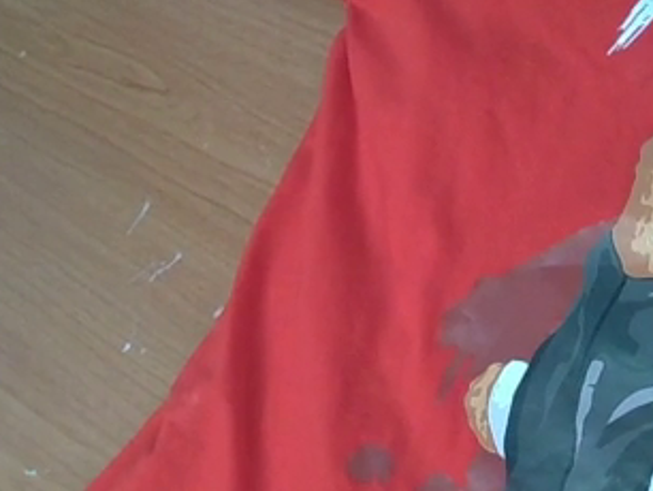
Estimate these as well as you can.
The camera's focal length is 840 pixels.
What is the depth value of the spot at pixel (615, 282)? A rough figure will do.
around 27 cm

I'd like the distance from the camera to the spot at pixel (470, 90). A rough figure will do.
around 31 cm

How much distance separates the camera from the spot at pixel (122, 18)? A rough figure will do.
around 43 cm

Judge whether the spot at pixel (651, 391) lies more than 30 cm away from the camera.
no

